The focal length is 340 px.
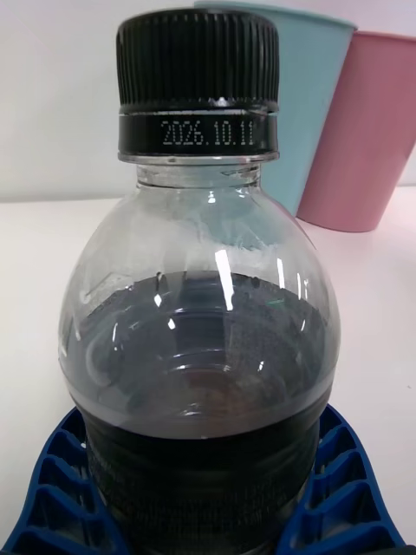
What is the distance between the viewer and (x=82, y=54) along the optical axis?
368mm

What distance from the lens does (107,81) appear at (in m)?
0.391

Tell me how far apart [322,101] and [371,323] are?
0.721 feet

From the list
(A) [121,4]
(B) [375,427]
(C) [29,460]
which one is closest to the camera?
(C) [29,460]

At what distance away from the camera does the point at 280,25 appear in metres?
0.285

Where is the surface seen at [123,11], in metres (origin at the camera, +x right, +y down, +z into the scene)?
(-0.089, -0.287, 0.361)

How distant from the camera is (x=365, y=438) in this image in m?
0.206

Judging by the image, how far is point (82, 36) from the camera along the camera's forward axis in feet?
1.181

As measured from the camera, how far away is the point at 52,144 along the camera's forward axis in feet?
1.332

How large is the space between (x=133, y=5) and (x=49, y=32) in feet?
0.304

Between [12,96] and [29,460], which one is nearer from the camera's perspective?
[29,460]

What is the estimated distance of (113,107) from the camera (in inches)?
16.10

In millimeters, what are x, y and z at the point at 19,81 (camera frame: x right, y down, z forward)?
(-200, -211, 361)

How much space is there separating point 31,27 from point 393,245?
0.493 metres

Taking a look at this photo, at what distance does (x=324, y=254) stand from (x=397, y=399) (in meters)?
0.215

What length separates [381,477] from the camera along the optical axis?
0.612 ft

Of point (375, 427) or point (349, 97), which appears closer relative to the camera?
point (375, 427)
